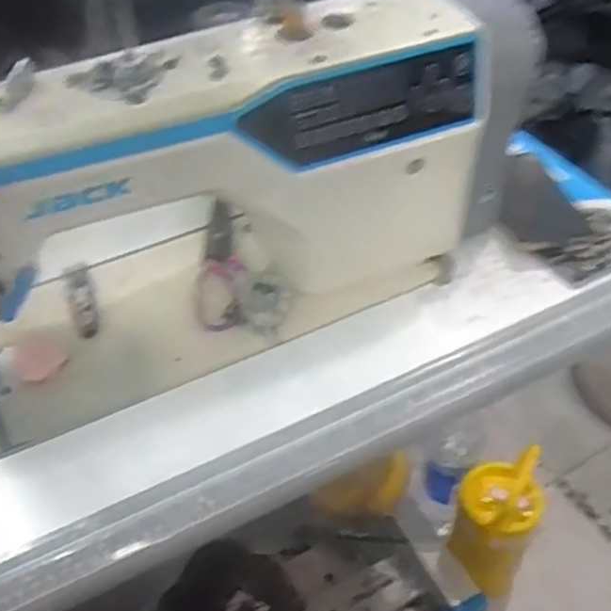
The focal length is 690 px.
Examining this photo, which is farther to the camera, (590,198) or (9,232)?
(590,198)

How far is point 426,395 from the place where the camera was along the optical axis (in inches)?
21.44

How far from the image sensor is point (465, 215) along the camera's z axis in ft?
2.020

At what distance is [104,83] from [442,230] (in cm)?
31.8

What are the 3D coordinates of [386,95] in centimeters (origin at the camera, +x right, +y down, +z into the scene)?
(5.8, -15.1, 49.5)

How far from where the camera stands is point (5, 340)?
1.886ft

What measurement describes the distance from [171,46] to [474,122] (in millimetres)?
239

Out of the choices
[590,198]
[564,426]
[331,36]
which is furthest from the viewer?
[564,426]

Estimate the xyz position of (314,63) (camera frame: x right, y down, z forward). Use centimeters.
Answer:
(0.6, -16.4, 46.5)

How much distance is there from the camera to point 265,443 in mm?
513

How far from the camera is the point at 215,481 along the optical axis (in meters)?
0.495

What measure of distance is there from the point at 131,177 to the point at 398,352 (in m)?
0.253

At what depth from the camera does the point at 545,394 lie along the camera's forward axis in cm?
137.8

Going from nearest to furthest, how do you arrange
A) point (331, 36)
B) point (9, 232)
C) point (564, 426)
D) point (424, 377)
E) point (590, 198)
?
point (9, 232) → point (331, 36) → point (424, 377) → point (590, 198) → point (564, 426)

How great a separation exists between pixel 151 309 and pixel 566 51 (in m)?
1.045

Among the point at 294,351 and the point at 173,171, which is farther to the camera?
the point at 294,351

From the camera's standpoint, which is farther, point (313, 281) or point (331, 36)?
point (313, 281)

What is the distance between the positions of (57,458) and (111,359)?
94 millimetres

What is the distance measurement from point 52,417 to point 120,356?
7.3cm

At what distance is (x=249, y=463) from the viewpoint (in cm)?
50.4

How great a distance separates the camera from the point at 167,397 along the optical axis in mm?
541

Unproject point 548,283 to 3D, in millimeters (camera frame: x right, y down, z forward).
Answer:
(213, -19, 607)

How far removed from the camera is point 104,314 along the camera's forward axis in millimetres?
605
